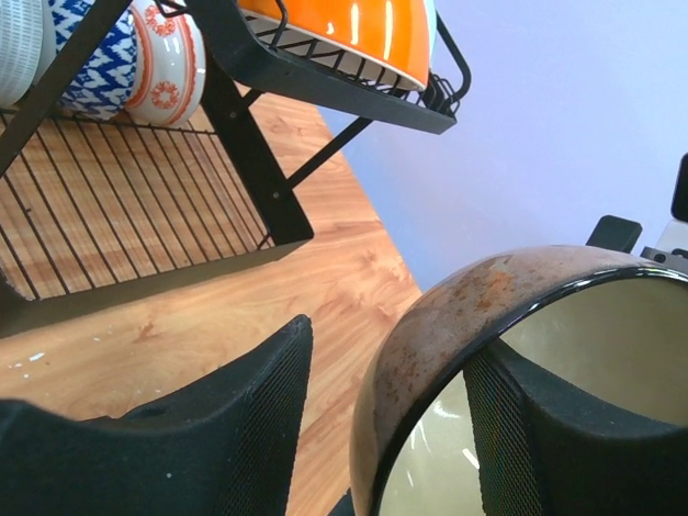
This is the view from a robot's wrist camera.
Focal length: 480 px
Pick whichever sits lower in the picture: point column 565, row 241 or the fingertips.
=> The fingertips.
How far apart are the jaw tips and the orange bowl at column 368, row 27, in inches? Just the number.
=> 4.9
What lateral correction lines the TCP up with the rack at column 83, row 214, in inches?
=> left 9.2
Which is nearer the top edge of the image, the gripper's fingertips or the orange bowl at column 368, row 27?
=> The orange bowl at column 368, row 27.
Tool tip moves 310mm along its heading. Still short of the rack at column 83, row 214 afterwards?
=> No.
